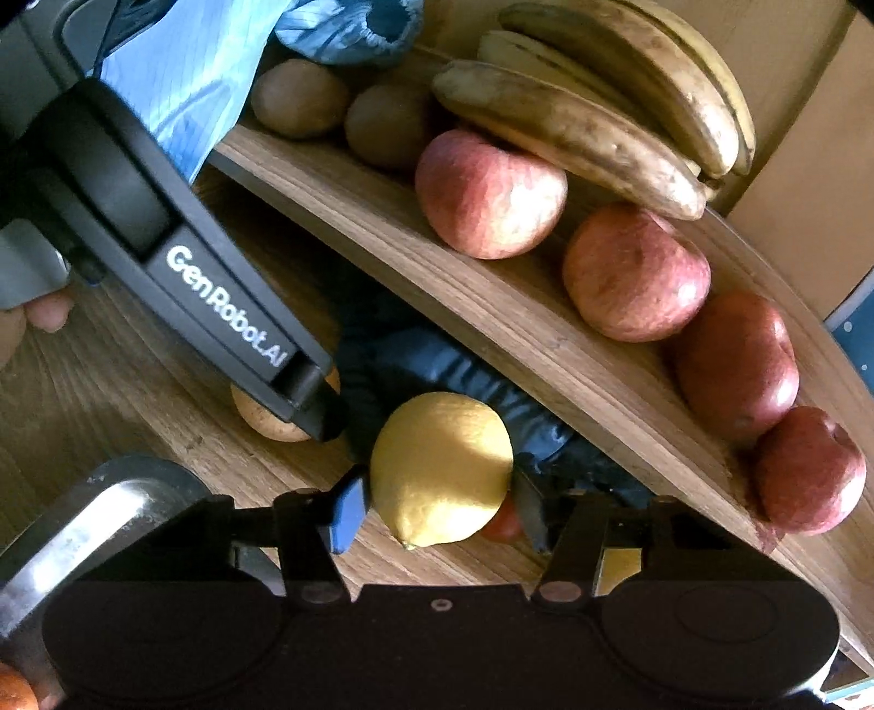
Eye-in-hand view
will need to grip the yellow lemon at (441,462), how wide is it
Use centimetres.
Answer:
The real width of the yellow lemon at (441,462) is roughly 4.7 cm.
